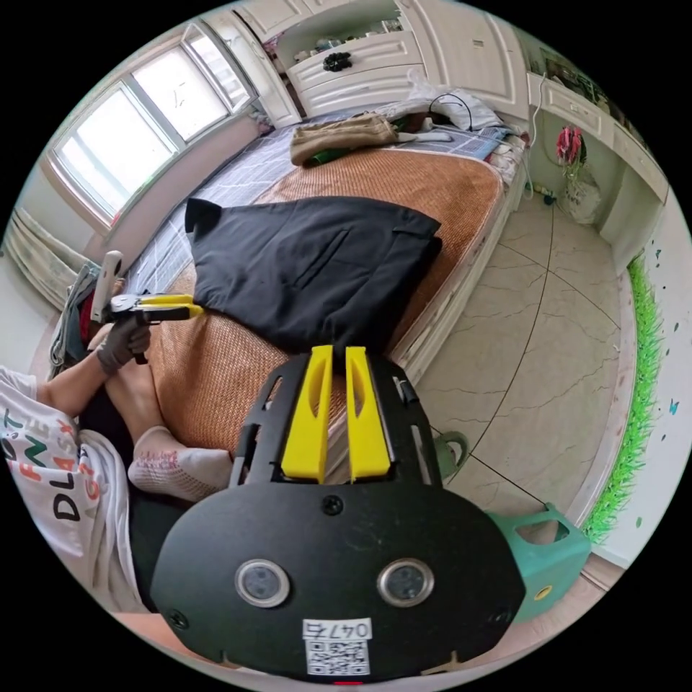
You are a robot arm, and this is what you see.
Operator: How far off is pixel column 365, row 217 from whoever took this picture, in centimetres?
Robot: 24.6cm
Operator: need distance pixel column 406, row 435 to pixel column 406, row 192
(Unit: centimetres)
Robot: 40.2cm
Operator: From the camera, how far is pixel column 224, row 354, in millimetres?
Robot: 255mm
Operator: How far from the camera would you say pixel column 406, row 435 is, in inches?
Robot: 2.7in
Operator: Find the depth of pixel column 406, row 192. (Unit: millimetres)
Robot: 294mm
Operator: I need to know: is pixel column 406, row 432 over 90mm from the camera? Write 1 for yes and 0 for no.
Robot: 0
